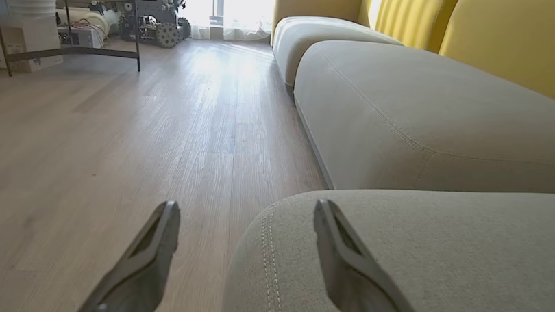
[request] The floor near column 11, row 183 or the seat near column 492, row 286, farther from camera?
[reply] The floor is further away.
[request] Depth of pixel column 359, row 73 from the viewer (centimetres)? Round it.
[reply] It's about 98 centimetres away.
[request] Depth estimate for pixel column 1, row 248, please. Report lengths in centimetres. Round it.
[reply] Depth: 71 centimetres.
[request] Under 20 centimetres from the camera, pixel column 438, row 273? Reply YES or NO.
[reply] NO.
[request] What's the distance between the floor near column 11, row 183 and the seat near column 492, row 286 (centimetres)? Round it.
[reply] Approximately 115 centimetres.
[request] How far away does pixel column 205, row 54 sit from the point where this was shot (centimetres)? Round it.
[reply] Depth: 289 centimetres.
